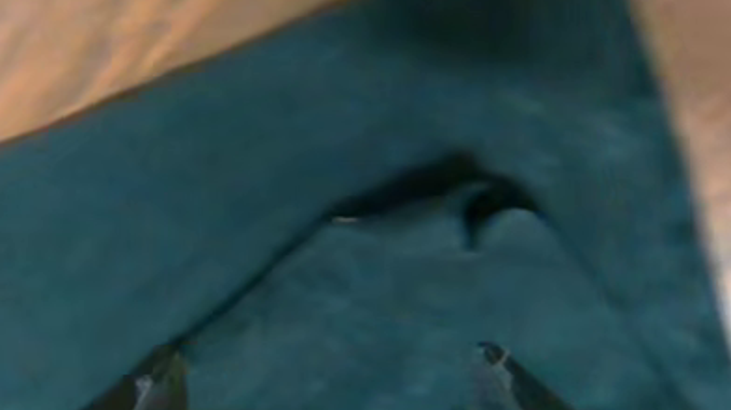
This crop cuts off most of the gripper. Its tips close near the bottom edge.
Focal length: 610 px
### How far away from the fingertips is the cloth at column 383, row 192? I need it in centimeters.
10.6 centimeters

